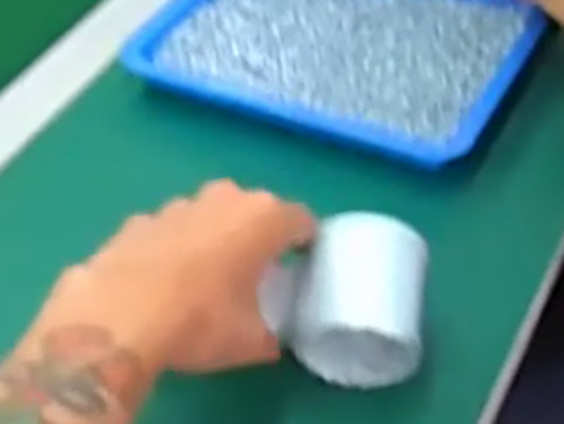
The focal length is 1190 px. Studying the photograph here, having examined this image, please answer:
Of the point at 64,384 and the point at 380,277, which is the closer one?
the point at 64,384

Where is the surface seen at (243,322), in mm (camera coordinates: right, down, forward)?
(-15, 44, 481)

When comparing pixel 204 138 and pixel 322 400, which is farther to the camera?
pixel 204 138

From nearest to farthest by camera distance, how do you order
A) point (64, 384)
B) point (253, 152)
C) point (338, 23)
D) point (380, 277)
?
point (64, 384)
point (380, 277)
point (253, 152)
point (338, 23)

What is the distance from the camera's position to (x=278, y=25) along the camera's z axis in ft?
2.449

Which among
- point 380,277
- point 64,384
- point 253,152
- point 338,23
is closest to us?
point 64,384

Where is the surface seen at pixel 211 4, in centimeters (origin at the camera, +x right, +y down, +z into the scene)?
(-4.5, -13.3, 76.0)

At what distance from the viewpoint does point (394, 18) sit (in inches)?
29.45

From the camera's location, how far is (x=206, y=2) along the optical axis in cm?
76.0

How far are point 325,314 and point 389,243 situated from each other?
0.139 ft

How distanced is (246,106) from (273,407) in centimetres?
20.0

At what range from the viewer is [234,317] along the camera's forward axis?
47.2cm

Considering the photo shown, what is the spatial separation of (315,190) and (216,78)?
0.096 m

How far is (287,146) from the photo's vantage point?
0.670 metres

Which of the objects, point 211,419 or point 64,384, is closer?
point 64,384

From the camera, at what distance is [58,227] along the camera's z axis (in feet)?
2.092

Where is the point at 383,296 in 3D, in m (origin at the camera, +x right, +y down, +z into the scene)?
(0.044, 0.037, 0.518)

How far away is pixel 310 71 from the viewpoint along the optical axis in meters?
0.702

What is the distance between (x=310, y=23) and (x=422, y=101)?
0.110 meters

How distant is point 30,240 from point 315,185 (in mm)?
156

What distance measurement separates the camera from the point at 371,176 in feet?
2.138

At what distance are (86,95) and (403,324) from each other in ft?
0.894

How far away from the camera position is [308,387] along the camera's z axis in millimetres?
552
